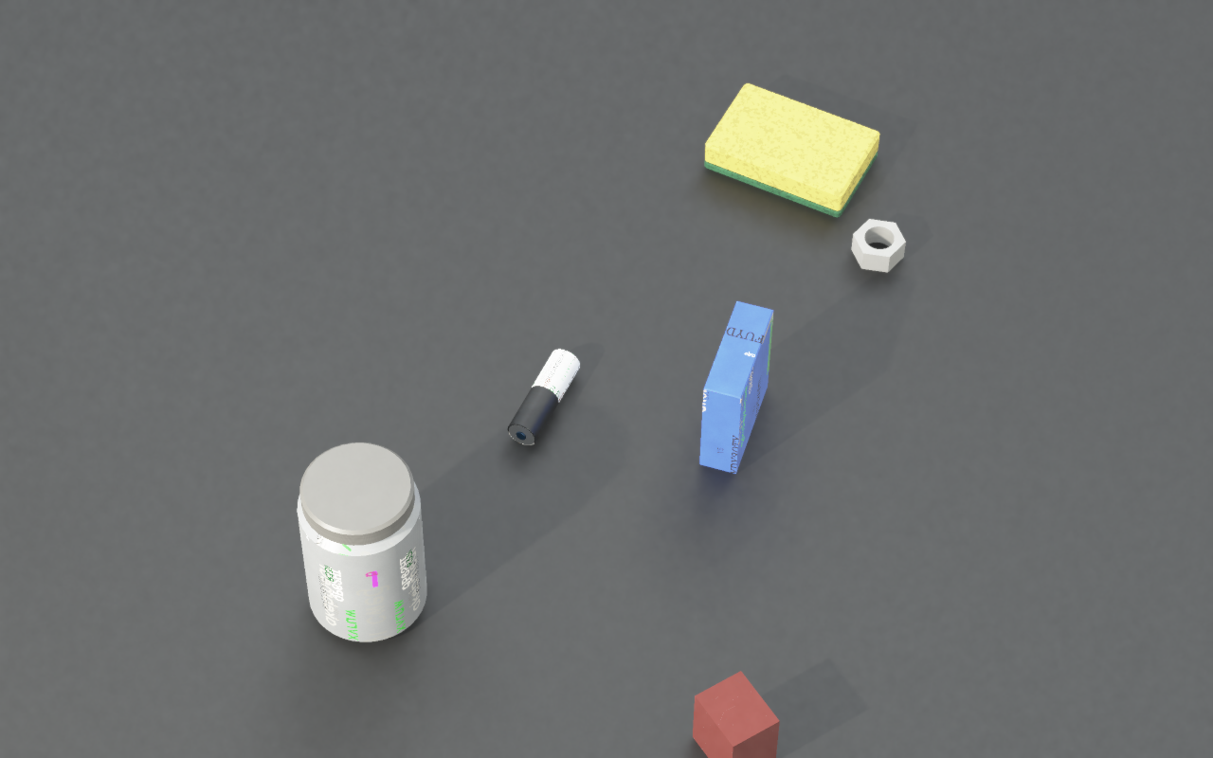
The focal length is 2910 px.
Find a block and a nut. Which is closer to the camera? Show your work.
Block: pixel (734, 721), depth: about 175.5 cm
Nut: pixel (878, 235), depth: about 204.5 cm
Depths: 175.5 < 204.5
Answer: block
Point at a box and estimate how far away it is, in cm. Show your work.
Pixel: (735, 387)
Edges: (707, 465), (764, 307)
Span in pixels = sqrt((764 - 707)^2 + (465 - 307)^2) = 168 px
True span: about 11.2 cm
Depth = focal length * true span / span in pixels = 2910 * 11.2 / 168 = 194.0 cm
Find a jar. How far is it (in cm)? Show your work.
Pixel: (362, 542)
Edges: (303, 546), (423, 537)
Span in pixels = sqrt((423 - 303)^2 + (546 - 537)^2) = 120 px
True span: about 7.3 cm
Depth = focal length * true span / span in pixels = 2910 * 7.3 / 120 = 177.0 cm
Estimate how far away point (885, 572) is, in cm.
187.9
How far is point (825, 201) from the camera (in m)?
2.056
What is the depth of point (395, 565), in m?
1.783
